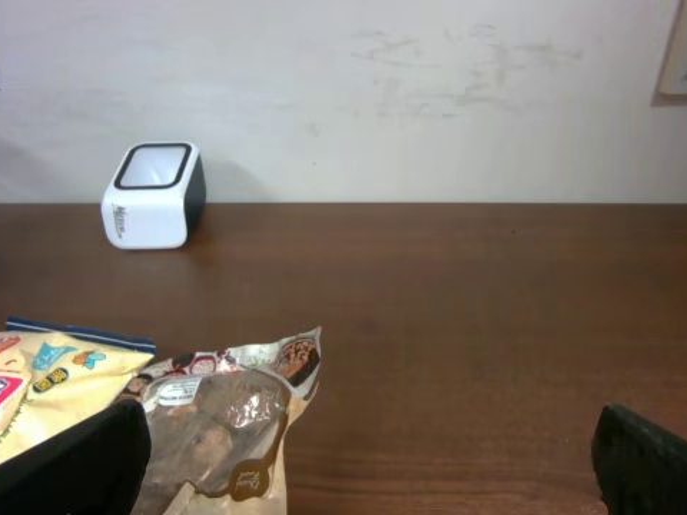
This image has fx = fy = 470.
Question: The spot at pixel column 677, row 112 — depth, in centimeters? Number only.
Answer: 54.6

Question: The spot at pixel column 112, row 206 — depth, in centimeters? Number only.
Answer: 50.9

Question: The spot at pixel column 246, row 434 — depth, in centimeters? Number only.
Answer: 26.2

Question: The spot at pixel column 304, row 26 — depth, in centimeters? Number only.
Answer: 53.6

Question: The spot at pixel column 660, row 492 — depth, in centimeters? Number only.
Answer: 7.1

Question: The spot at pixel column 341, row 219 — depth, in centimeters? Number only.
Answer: 58.9

